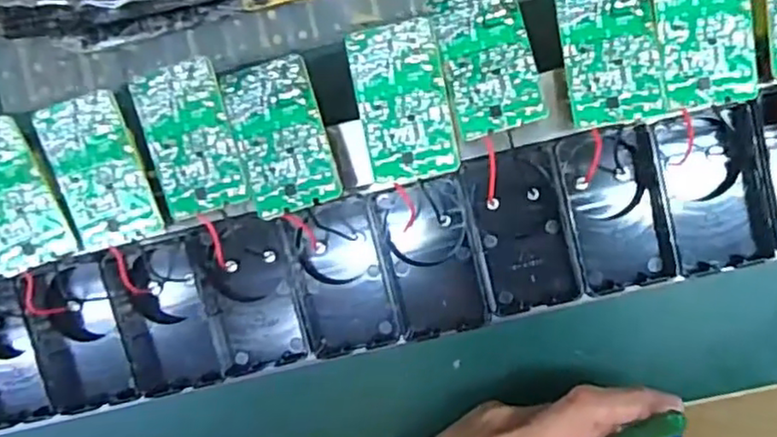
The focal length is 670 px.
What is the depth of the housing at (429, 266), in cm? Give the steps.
Endpoints: (412, 183), (449, 331)
Physical size ≈ 7.1 cm
Size in pixels = √((449 − 412)² + (331 − 183)²) = 153 px
Depth = focal length × physical size / size in pixels = 670 × 7.1 / 153 = 31.1 cm
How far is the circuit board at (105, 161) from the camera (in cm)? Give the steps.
Endpoints: (71, 98), (130, 242)
Physical size ≈ 6.7 cm
Size in pixels = √((130 − 71)² + (242 − 98)²) = 156 px
Depth = focal length × physical size / size in pixels = 670 × 6.7 / 156 = 28.8 cm
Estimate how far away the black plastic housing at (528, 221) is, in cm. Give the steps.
Endpoints: (503, 152), (544, 306)
Physical size ≈ 7.3 cm
Size in pixels = √((544 − 503)² + (306 − 152)²) = 159 px
Depth = focal length × physical size / size in pixels = 670 × 7.3 / 159 = 30.8 cm
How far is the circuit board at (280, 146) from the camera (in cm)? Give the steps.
Endpoints: (258, 64), (301, 209)
Physical size ≈ 6.4 cm
Size in pixels = √((301 − 258)² + (209 − 64)²) = 151 px
Depth = focal length × physical size / size in pixels = 670 × 6.4 / 151 = 28.4 cm
